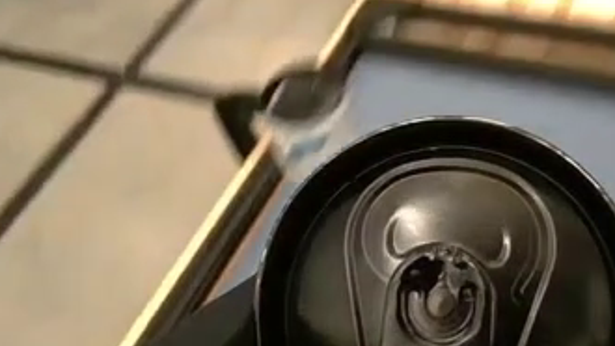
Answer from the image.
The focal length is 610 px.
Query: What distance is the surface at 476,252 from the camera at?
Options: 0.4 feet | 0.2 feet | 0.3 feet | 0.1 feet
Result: 0.3 feet
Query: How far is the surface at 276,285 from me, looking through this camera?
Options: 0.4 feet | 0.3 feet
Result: 0.3 feet
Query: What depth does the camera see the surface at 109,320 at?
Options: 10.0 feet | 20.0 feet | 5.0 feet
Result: 5.0 feet
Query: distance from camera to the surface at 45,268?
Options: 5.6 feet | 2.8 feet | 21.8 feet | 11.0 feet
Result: 5.6 feet
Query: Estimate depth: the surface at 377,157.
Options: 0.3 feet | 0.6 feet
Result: 0.3 feet
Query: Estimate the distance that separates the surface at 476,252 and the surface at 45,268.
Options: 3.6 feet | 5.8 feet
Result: 5.8 feet
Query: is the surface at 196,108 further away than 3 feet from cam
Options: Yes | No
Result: Yes
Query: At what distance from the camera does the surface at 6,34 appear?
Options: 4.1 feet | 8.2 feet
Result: 8.2 feet
